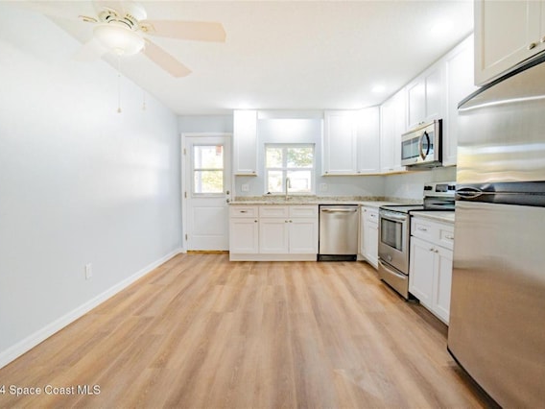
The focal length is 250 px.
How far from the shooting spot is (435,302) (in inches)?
81.0

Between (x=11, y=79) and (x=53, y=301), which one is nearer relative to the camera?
(x=11, y=79)

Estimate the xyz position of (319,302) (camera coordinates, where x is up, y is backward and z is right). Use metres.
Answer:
(-0.98, -2.53, 0.48)

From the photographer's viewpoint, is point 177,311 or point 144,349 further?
point 177,311

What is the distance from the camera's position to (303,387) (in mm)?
1431

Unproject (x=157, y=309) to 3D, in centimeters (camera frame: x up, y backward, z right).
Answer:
(-98, -240, -107)

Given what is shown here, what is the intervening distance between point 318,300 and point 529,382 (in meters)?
1.69

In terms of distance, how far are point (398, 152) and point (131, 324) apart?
351cm

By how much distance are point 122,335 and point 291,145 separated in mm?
3686

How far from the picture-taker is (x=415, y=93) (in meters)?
2.91

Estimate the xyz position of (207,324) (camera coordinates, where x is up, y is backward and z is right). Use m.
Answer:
(-1.00, -2.12, -0.53)

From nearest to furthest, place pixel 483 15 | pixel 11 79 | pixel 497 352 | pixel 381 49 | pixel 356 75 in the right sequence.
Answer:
pixel 497 352, pixel 483 15, pixel 11 79, pixel 381 49, pixel 356 75

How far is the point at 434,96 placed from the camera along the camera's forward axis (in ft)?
8.40

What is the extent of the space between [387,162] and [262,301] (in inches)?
102

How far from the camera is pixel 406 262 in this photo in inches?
99.2

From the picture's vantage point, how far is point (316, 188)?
459 centimetres

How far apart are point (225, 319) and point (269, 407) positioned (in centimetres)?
100

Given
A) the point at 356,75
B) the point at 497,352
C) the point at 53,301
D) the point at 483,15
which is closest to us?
the point at 497,352

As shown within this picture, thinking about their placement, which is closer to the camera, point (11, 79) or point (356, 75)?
point (11, 79)

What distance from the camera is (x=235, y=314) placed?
7.54ft

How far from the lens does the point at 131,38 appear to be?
4.82 feet

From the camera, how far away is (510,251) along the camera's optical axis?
1.13 metres

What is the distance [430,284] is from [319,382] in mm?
1308
